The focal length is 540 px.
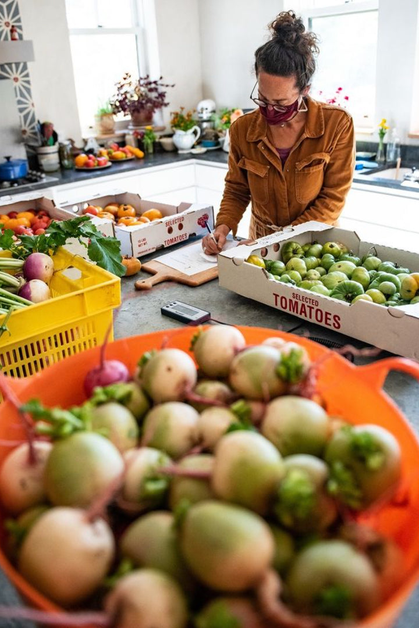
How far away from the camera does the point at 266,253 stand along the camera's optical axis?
177 cm

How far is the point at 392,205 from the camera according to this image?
313cm

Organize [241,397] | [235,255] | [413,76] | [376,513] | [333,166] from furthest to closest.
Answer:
1. [413,76]
2. [333,166]
3. [235,255]
4. [241,397]
5. [376,513]

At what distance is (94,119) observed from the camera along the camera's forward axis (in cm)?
463

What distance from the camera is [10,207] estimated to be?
253cm

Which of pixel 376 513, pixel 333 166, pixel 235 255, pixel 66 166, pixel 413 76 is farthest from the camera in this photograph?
pixel 66 166

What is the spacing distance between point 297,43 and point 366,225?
65.7 inches

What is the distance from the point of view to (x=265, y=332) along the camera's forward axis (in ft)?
3.09

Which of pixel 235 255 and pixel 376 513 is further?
pixel 235 255

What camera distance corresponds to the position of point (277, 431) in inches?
26.7

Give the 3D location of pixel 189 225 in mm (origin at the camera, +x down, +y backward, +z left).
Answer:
(-370, -2254, 84)

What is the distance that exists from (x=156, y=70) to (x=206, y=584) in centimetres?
481

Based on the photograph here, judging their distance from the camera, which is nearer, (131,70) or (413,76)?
(413,76)

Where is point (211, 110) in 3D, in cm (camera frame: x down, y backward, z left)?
(-179, -473, -2)

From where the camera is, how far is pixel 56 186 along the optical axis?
3.67m

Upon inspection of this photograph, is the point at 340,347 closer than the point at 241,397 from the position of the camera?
No

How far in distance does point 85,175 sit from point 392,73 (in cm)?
216

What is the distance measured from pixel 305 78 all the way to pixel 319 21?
2.60m

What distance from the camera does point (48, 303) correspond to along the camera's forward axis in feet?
3.87

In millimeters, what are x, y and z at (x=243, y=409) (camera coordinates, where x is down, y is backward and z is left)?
(129, -733, -46)

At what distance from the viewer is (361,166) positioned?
11.7ft

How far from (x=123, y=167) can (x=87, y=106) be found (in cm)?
98

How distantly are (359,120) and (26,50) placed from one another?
7.84 feet
